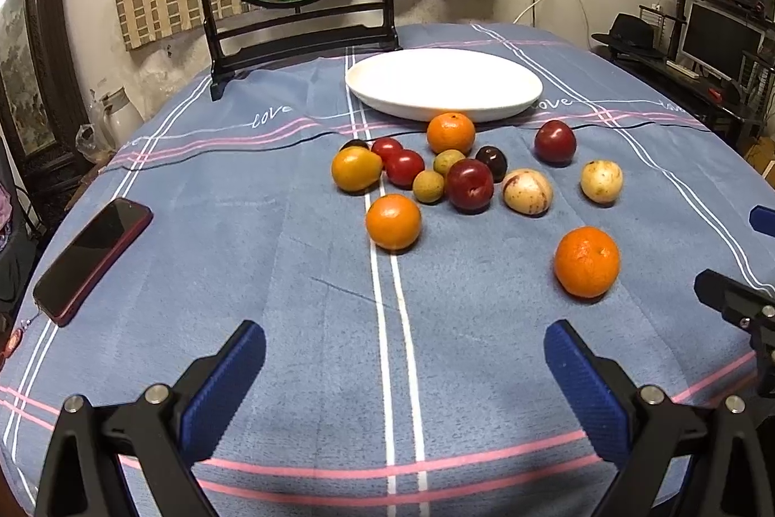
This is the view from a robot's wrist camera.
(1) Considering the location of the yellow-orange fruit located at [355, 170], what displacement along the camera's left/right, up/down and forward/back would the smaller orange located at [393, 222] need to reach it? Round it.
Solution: Left: 3 centimeters / up: 4 centimeters / forward: 5 centimeters.
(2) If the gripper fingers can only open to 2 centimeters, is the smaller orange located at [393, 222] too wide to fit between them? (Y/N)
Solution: Y.
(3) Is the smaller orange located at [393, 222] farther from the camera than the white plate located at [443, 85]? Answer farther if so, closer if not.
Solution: Closer.
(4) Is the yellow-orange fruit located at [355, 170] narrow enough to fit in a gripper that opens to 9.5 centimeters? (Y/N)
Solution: Y.
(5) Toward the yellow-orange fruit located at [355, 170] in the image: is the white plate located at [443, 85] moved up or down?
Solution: Down.
